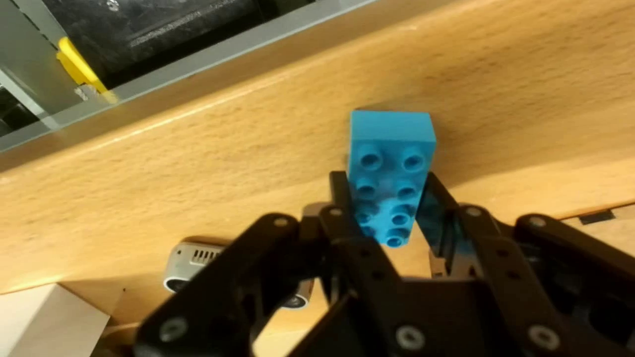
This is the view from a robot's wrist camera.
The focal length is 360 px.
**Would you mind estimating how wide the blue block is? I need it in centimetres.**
3.1

